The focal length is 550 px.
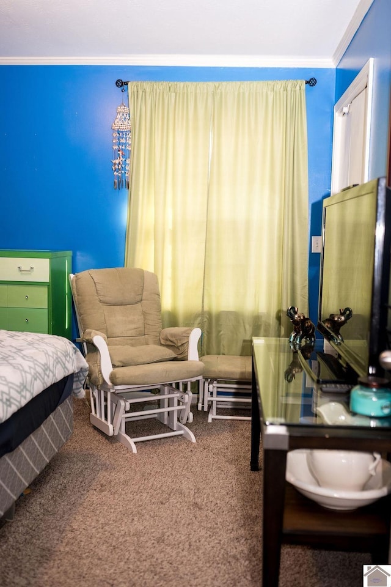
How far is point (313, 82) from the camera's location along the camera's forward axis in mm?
4020

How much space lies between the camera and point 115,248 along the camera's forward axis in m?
4.28

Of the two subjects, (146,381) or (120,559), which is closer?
(120,559)

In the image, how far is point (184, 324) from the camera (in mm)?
4203

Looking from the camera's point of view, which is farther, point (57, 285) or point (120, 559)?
point (57, 285)

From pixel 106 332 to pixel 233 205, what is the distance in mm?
1331

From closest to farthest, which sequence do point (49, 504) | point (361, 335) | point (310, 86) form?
point (361, 335)
point (49, 504)
point (310, 86)

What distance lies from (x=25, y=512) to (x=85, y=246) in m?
2.30

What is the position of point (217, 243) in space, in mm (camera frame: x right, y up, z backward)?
(161, 375, -4117)

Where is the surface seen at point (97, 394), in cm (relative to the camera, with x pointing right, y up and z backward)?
(-62, -63, -349)

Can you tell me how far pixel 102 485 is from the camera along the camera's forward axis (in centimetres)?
271

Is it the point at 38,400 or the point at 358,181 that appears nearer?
the point at 38,400

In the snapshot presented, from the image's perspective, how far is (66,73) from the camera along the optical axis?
4.19 m

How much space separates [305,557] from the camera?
2115 millimetres

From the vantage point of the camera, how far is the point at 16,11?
129 inches

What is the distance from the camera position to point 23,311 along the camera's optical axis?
156 inches

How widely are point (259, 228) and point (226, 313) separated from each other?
68cm

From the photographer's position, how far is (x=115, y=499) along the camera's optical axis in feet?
8.43

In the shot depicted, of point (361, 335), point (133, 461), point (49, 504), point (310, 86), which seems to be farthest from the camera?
point (310, 86)

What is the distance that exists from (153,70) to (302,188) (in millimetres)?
1422

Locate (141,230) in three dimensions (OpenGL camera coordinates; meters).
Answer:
(-0.41, 0.47, -4.15)

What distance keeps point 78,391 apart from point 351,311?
1482mm

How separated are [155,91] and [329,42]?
4.16ft
